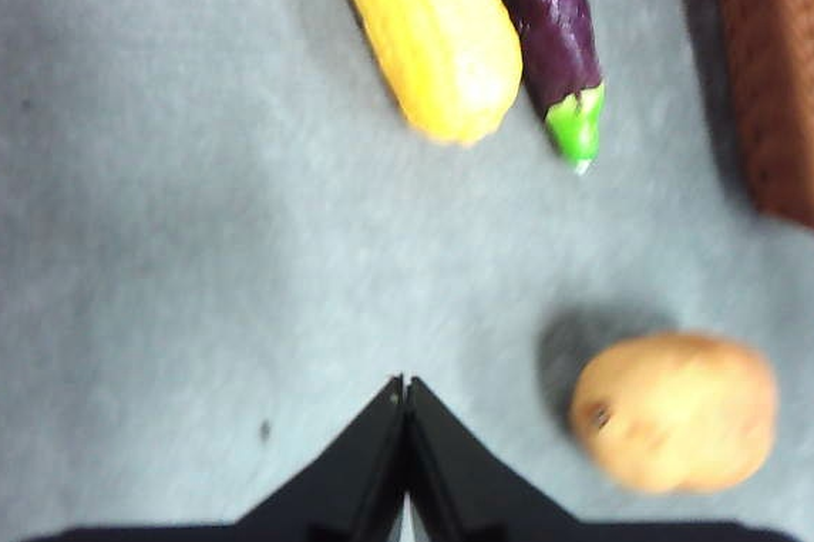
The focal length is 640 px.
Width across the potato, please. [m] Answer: about 0.057m
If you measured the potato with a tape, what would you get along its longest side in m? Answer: about 0.080m
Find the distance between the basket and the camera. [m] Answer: about 0.307m
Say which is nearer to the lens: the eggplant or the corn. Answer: the corn
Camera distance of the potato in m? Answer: about 0.218m
